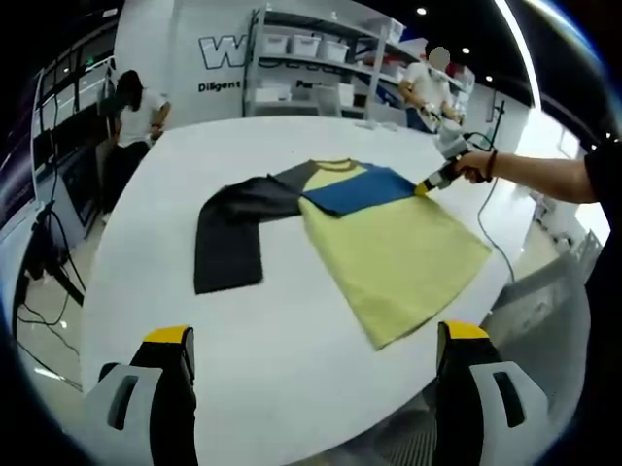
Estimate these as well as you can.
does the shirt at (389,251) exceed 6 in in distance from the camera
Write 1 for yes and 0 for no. 1
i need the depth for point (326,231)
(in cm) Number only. 31.4
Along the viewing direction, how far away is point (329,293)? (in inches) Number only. 9.3
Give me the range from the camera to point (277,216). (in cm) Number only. 33.0
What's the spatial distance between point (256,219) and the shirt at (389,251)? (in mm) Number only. 211
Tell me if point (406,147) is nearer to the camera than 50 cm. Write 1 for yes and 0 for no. 0
